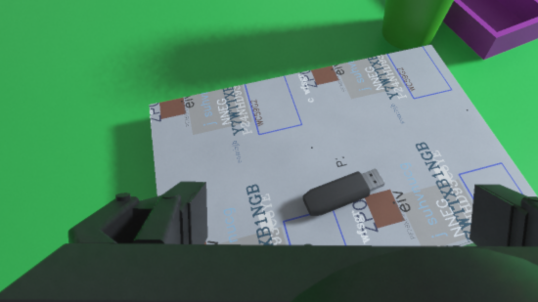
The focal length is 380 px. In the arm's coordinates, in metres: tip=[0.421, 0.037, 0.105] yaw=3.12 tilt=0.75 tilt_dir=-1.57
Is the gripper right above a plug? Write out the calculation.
Plug: at (341, 192)
Where the gripper would land if lowered vertically: (326, 263)
Offset right in the picture ≈ 0.011 m
Offset up in the picture ≈ 0.041 m
Picture right, in the arm's axes = (cos(yaw), sin(yaw)) = (cos(3.12), sin(3.12)) = (-1.000, 0.022)
Picture up, in the arm's axes = (-sin(yaw), cos(yaw)) = (-0.022, -1.000)
Move = offset right × picture right + offset up × picture up = 0.011 × (-1.000, 0.022) + 0.041 × (-0.022, -1.000) = (-0.012, -0.041) m
New position = tip + move = (0.421, 0.037) + (-0.012, -0.041) = (0.409, -0.004) m
Distance to move = √((-0.012)² + (-0.041)²) = 0.043 m
Lined up (within 0.02 m)? 0.043 ≥ 0.02, so no
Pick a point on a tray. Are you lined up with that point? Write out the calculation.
Tray: at (497, 12)
Where the gripper would land if lowered vertically: (326, 263)
Offset right in the picture ≈ 0.179 m
Offset up in the picture ≈ 0.244 m
Picture right, in the arm's axes = (cos(yaw), sin(yaw)) = (cos(3.12), sin(3.12)) = (-1.000, 0.022)
Picture up, in the arm's axes = (-sin(yaw), cos(yaw)) = (-0.022, -1.000)
Move = offset right × picture right + offset up × picture up = 0.179 × (-1.000, 0.022) + 0.244 × (-0.022, -1.000) = (-0.184, -0.240) m
New position = tip + move = (0.421, 0.037) + (-0.184, -0.240) = (0.237, -0.203) m
Distance to move = √((-0.184)² + (-0.240)²) = 0.302 m
Lined up (within 0.02 m)? 0.302 ≥ 0.02, so no
